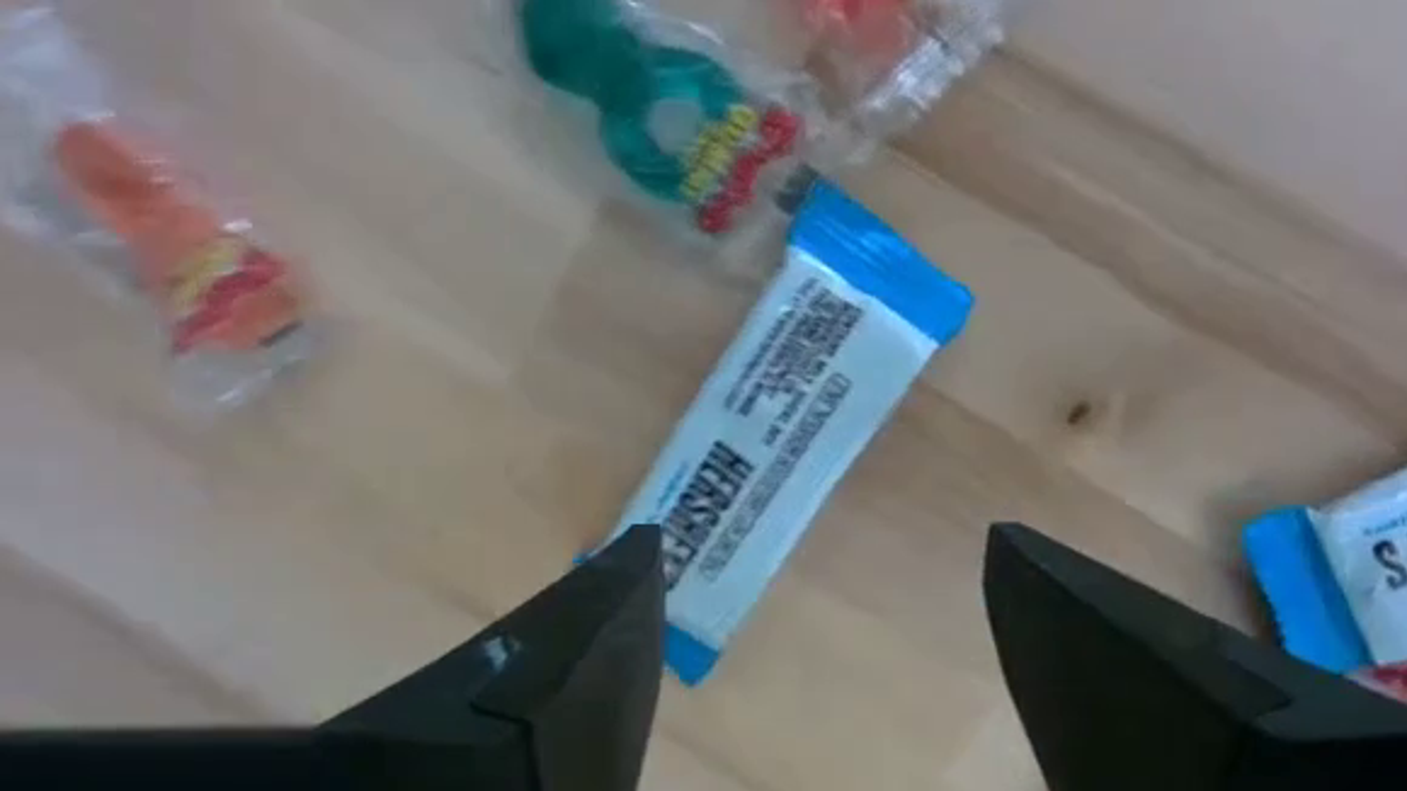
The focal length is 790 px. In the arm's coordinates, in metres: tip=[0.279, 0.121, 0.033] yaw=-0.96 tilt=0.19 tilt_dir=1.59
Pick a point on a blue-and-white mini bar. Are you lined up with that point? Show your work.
Blue-and-white mini bar: at (782, 462)
Going straight down, the gripper lands at: (864, 474)
Offset right in the picture: about -0.014 m
Offset up in the picture: about 0.005 m
Picture right, in the arm's axes = (cos(yaw), sin(yaw)) = (cos(-0.96), sin(-0.96)) = (0.574, -0.819)
Picture up, in the arm's axes = (-sin(yaw), cos(yaw)) = (0.819, 0.574)
Move = offset right * picture right + offset up * picture up = -0.014 * (0.574, -0.819) + 0.005 * (0.819, 0.574) = (-0.004, 0.014) m
Target = tip + move = (0.279, 0.121) + (-0.004, 0.014) = (0.275, 0.135) m
Length of the move = sqrt((-0.004)^2 + 0.014^2) = 0.015 m
Lined up (within 0.02 m)? 0.015 < 0.02, so yes
